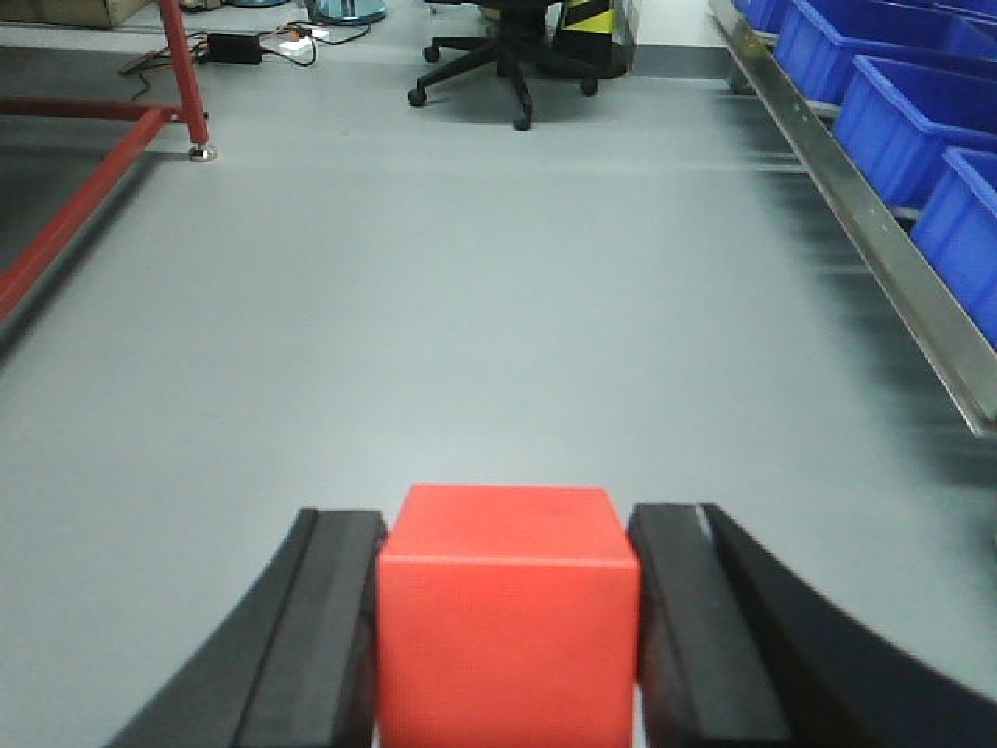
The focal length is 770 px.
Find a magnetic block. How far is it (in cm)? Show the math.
Location: (507, 616)
Endpoints: (377, 615), (639, 615)
Apparent size = 639 − 377 = 262 px
Actual size ≈ 3.5 cm
Depth = focal length × actual size / apparent size = 770 × 3.5 / 262 = 10.3 cm
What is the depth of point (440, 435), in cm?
146.2
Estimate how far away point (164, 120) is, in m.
2.282
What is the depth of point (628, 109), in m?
2.683
